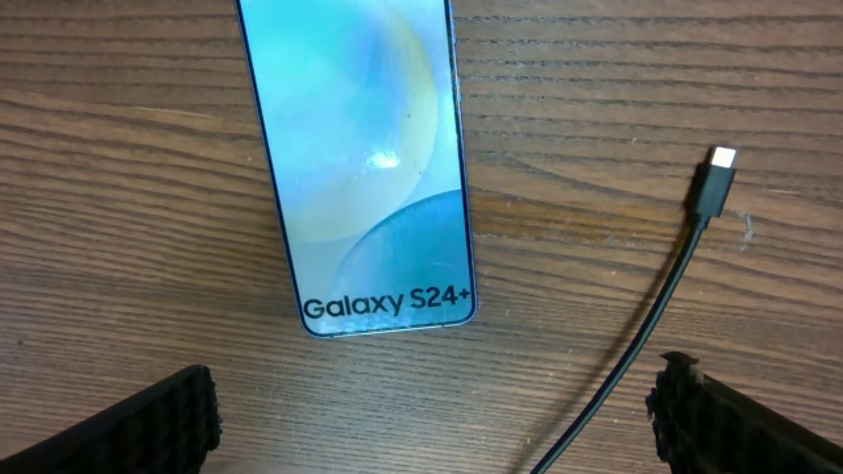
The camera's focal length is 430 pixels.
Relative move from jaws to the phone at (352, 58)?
You'd move 25mm to the left, 62mm up and 95mm forward.
